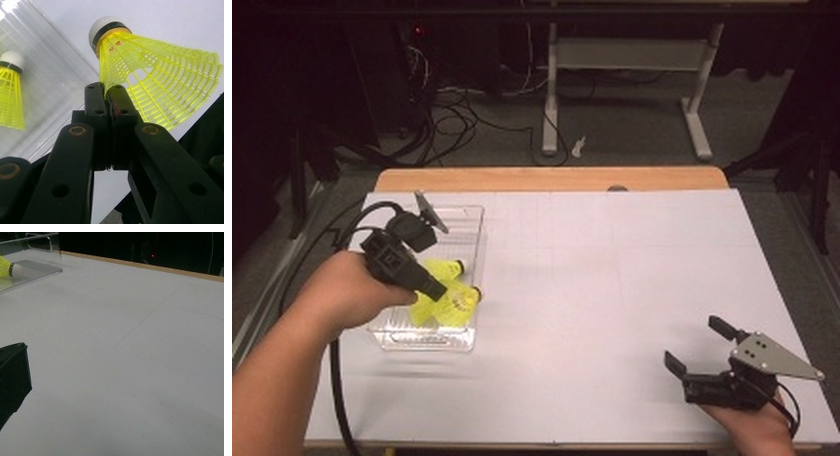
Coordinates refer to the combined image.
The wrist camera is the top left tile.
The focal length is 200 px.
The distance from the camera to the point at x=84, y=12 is 24.2 cm.
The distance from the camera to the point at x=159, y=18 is 27.1 cm.
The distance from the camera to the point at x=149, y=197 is 7.5 cm.
